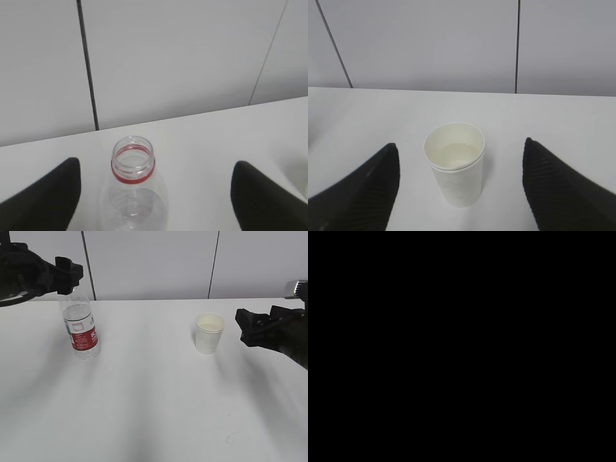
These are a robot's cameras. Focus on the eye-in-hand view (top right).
Depth of the point at <356, 104> from the viewer, in meters? Round it.
Answer:
Approx. 0.53 m
How much distance separates the camera from the point at <432, 155>, in meters? Round it.
Answer:
Approx. 0.28 m
Judging from the image, how far is the point at <344, 92> from the point at <539, 70>, in meters? Round it.
Answer:
Approx. 0.46 m
How far off is the point at <508, 92> from whoever took this picture, in meters? Round it.
Answer:
Approx. 0.55 m
Is the point at <539, 70> in excess of 0.2 m from the lens? Return a boolean.
Answer:
True
What is the depth value of the point at <460, 144>, in meters? Round it.
Answer:
Approx. 0.31 m
